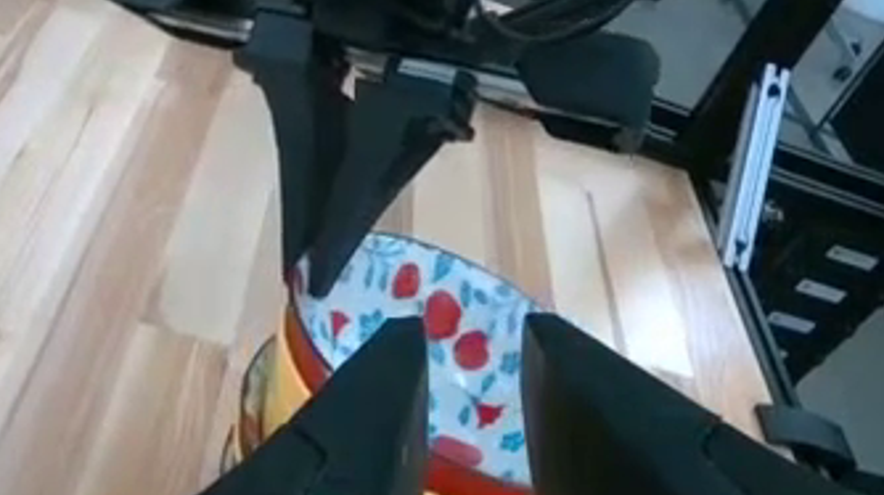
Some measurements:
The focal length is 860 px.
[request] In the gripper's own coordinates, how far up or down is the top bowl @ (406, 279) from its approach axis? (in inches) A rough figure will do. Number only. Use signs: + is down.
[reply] 3
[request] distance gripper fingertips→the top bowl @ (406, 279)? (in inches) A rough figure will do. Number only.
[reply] 8
